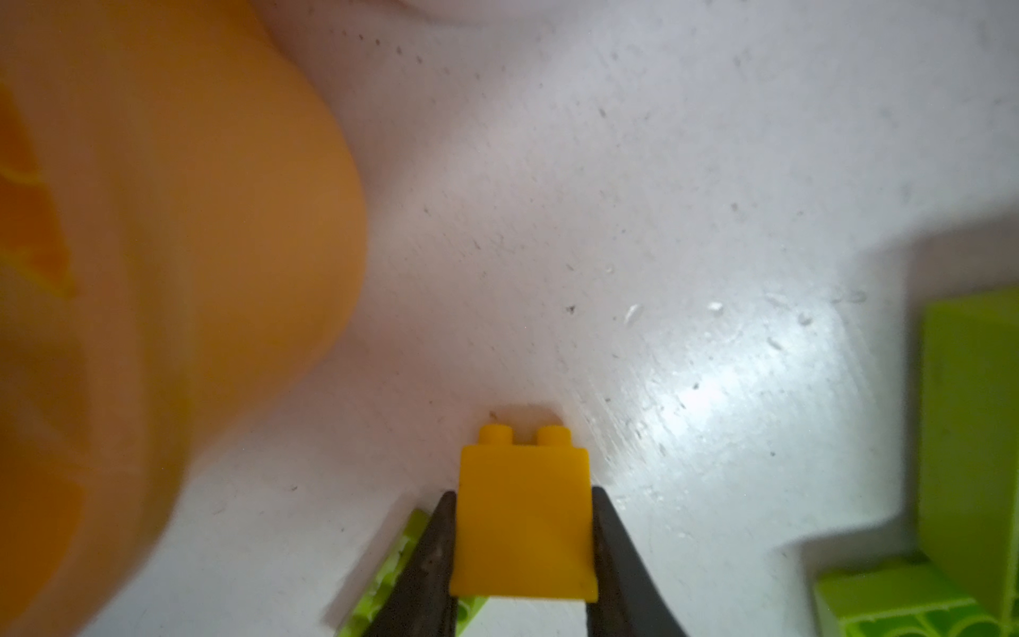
Could you tell me whether the yellow brick would fit into a gap 14 millimetres wide?
[a] Yes
[b] No
-> b
